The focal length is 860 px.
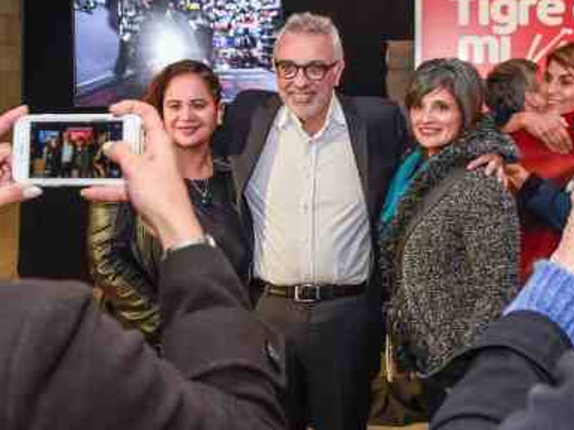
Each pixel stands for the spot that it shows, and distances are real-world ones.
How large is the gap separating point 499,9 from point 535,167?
1.22 m

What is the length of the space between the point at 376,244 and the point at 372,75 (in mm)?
2212

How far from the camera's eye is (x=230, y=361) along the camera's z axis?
0.86 m

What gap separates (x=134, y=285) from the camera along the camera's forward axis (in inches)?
111

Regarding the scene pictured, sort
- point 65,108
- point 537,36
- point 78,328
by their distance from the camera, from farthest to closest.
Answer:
point 65,108 > point 537,36 > point 78,328

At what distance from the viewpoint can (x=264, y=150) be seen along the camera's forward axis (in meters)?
3.13

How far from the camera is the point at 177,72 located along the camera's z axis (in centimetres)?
315

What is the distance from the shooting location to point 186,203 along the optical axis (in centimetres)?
105

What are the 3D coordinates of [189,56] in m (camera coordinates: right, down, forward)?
(-0.57, -0.93, 5.13)

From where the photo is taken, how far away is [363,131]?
3076mm

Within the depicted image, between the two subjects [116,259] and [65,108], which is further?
[65,108]

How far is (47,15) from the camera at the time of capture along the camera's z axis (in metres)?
5.32

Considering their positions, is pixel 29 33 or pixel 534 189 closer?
pixel 534 189

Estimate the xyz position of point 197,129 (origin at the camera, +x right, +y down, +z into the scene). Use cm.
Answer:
(-31, -30, 302)

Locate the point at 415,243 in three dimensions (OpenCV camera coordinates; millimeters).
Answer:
(386, 85, 2569)

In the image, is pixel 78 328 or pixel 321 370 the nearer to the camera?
pixel 78 328

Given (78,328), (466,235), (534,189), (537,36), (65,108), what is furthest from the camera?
(65,108)

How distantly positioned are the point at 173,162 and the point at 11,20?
487 cm

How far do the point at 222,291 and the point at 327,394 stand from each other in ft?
6.65

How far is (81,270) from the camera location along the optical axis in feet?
17.8

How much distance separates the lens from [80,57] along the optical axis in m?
5.20

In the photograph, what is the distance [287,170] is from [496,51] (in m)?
1.82

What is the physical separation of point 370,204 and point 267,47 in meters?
2.34
